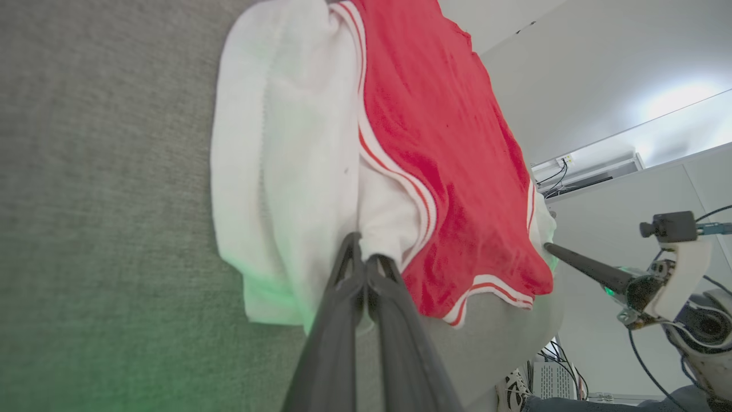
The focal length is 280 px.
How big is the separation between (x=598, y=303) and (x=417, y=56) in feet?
4.82

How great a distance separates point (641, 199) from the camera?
1056mm

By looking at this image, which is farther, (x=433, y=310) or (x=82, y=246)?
(x=433, y=310)

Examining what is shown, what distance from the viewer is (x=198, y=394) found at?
0.292ft

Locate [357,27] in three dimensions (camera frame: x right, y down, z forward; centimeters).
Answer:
(-0.4, -9.1, 14.9)

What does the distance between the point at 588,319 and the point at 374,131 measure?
1.52 metres

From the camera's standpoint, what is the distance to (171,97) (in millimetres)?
94

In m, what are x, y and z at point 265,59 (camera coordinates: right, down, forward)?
(-0.040, -0.055, 0.112)

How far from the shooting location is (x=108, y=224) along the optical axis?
7.9 cm

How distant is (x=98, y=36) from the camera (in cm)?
8.2

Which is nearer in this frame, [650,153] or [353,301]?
[353,301]

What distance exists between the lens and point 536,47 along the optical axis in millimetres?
715

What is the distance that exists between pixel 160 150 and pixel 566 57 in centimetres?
99.5

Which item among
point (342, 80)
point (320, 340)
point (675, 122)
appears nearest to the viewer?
point (320, 340)

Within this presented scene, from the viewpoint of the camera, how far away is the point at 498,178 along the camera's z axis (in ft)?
0.94

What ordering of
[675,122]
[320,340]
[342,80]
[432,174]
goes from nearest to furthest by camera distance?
1. [320,340]
2. [342,80]
3. [432,174]
4. [675,122]

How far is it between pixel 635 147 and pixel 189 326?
1.73m

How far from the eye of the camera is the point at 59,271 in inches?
2.77

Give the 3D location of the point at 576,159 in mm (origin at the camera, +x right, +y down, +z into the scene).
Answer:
(1018, -183, 1334)

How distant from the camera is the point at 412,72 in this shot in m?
0.20

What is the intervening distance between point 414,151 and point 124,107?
0.14 m

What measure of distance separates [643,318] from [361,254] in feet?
1.27
